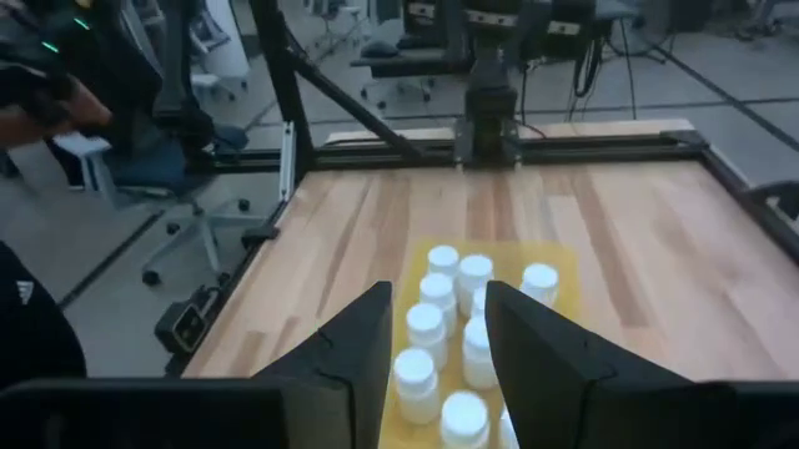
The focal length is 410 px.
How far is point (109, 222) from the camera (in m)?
2.317
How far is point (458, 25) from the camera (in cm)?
37.2
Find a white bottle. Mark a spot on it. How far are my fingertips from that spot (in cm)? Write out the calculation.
Where the fingertips would meet: at (440, 296), depth ≈ 10.9 cm
White bottle: at (415, 374), depth ≈ 35.3 cm
Forward = object depth − fingertip depth = 35.3 − 10.9 = 24.4 cm
Right of the fingertips ≈ 0.1 cm
Down from the fingertips ≈ 11.0 cm
Straight-line distance = √(forward² + right² + down²) = √(24.4² + 0.1² + 11.0²) = 26.8 cm
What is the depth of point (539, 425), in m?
0.074
